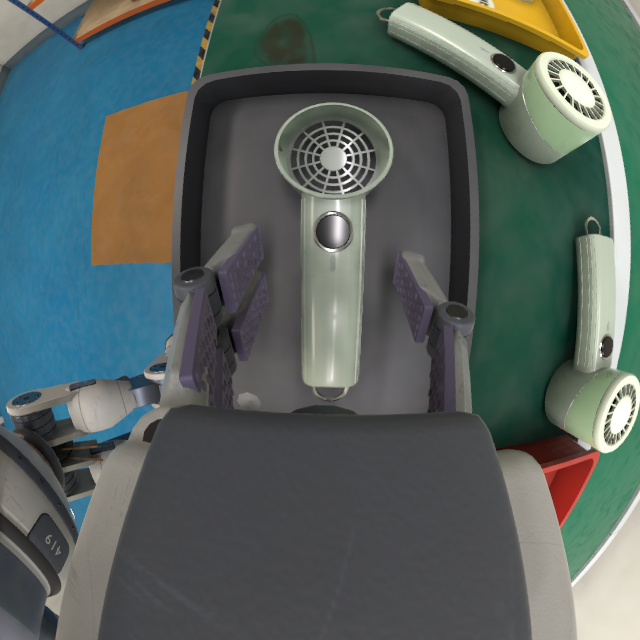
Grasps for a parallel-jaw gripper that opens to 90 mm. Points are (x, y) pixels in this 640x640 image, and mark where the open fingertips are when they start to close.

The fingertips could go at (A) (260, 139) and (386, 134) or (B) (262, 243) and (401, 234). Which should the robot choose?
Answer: B

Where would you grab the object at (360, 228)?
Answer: [[283, 239], [381, 244]]

